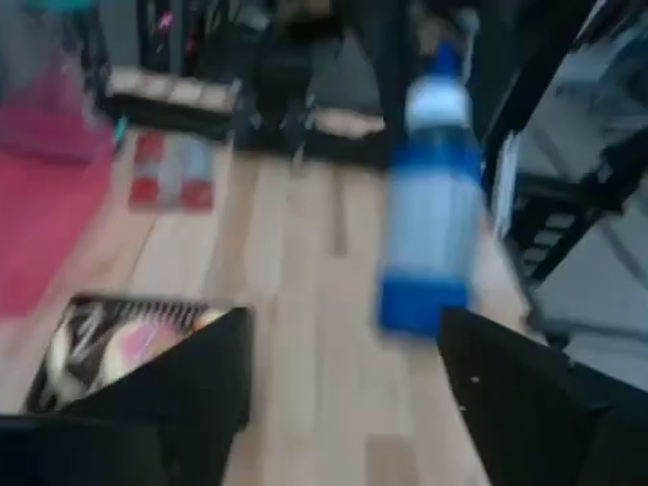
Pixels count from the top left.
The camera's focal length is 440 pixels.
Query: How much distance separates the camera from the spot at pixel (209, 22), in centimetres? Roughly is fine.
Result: 275 cm
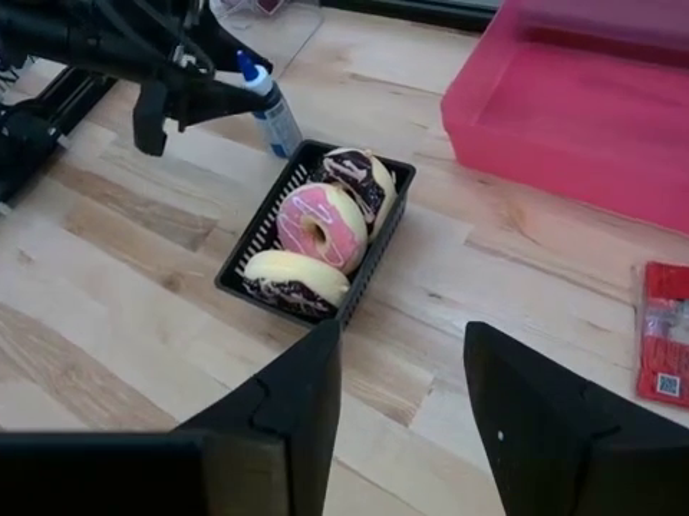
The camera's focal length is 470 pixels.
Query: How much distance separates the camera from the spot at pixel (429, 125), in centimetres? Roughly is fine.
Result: 47 cm
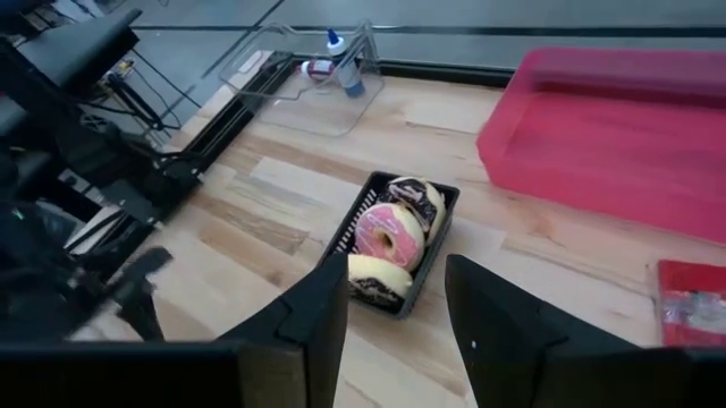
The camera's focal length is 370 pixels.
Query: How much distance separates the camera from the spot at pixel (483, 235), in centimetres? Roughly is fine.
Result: 42 cm
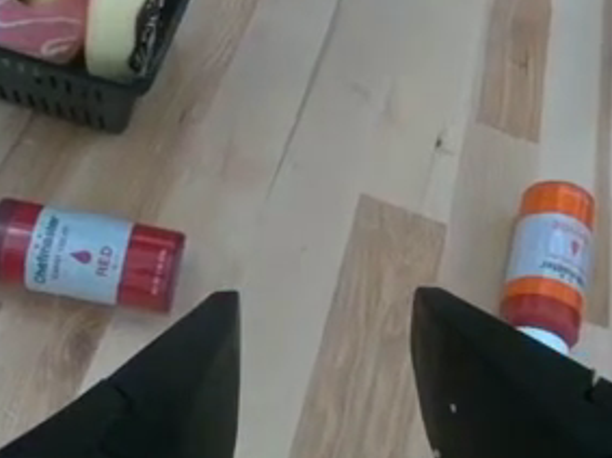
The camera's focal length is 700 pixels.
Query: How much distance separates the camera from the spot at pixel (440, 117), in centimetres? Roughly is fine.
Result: 40 cm
